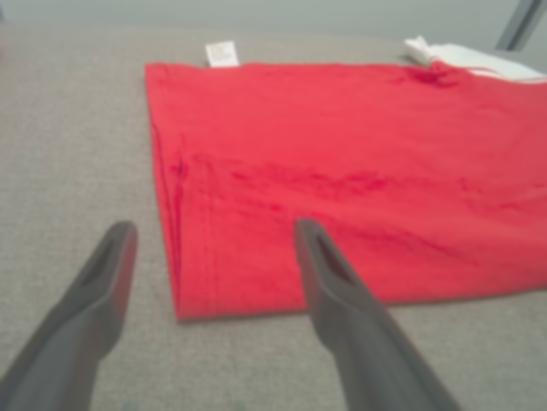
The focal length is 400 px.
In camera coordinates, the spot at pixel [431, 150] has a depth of 293 millimetres.
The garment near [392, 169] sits 273 millimetres from the camera.
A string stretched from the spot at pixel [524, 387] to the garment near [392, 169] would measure 138 millimetres.
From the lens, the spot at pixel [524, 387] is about 200 millimetres away.
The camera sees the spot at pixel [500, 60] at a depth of 460 millimetres.
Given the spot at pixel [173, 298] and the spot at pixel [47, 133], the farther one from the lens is the spot at pixel [47, 133].
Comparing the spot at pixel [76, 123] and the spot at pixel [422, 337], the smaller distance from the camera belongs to the spot at pixel [422, 337].
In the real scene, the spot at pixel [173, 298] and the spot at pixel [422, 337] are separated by 123 millimetres, point to point.
